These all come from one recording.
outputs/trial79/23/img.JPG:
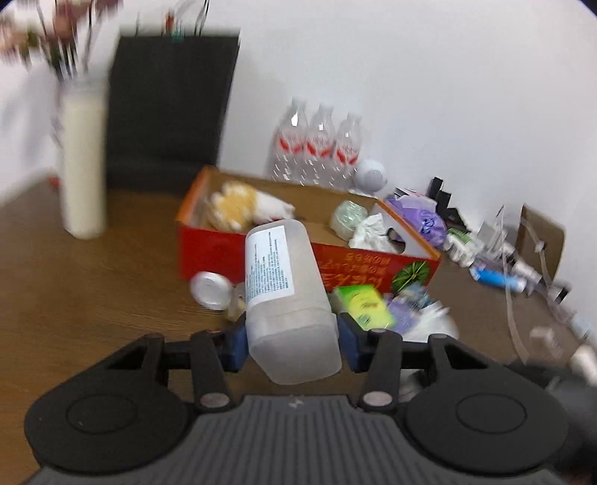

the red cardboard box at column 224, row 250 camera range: 28 cm
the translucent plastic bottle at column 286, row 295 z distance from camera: 13 cm
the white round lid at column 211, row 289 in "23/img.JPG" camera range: 25 cm
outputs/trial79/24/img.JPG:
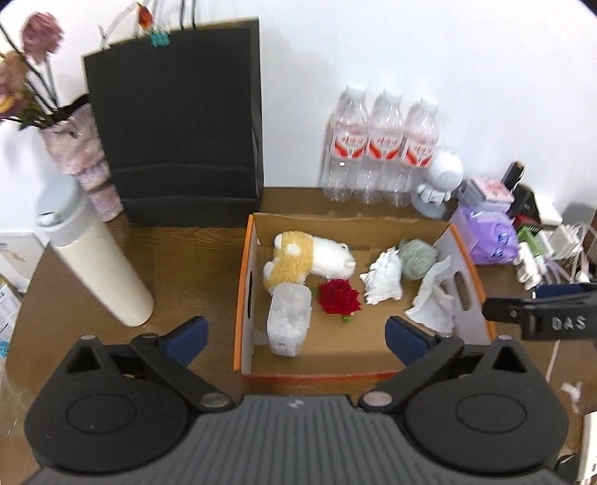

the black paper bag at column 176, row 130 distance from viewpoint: 33 cm
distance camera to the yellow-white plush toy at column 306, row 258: 38 cm
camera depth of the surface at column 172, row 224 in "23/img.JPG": 39 cm
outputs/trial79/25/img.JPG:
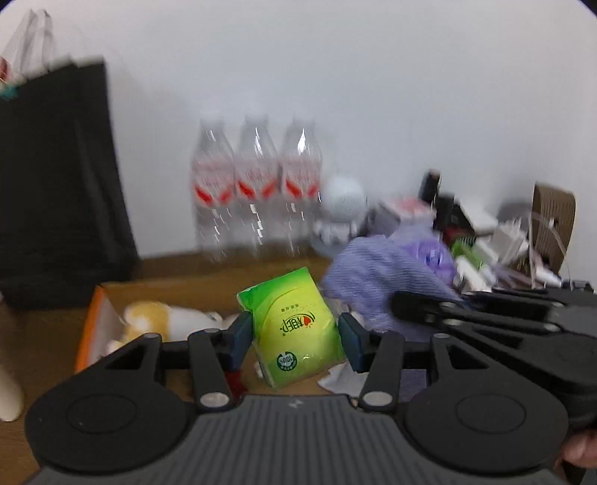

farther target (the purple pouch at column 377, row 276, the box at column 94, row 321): the box
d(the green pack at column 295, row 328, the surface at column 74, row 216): 29 cm
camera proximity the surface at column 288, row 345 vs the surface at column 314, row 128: the surface at column 288, row 345
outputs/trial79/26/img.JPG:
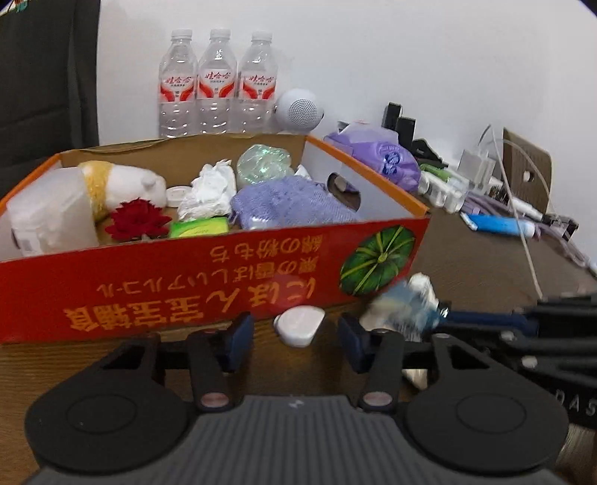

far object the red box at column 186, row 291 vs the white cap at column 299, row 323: the white cap
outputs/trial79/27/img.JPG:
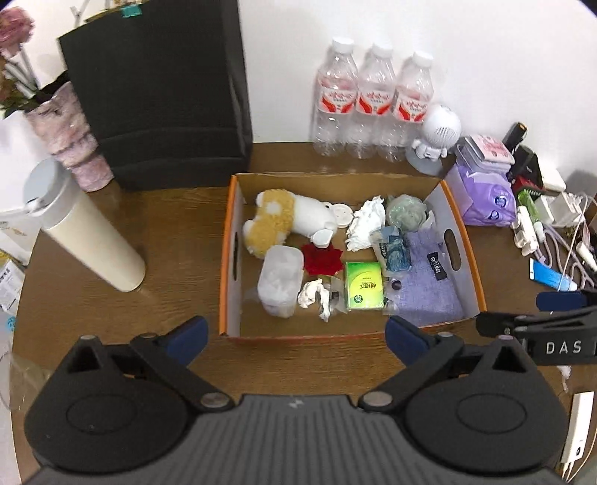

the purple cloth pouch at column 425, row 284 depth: 35 cm
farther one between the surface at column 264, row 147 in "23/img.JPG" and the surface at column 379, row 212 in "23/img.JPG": the surface at column 264, row 147 in "23/img.JPG"
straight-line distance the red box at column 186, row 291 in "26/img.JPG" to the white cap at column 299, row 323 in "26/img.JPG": 7 cm
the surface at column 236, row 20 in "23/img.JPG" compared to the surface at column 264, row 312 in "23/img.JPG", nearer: the surface at column 264, row 312 in "23/img.JPG"
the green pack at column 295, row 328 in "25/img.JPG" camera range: 14 cm
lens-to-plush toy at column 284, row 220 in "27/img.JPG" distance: 37 cm
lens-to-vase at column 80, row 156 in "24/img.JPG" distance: 34 cm
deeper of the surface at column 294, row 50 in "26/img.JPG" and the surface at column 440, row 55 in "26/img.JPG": the surface at column 440, row 55 in "26/img.JPG"
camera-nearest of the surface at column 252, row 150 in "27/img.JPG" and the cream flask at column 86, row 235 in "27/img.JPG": the cream flask at column 86, row 235 in "27/img.JPG"
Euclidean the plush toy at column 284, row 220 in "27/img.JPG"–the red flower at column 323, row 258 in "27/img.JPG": 7 cm
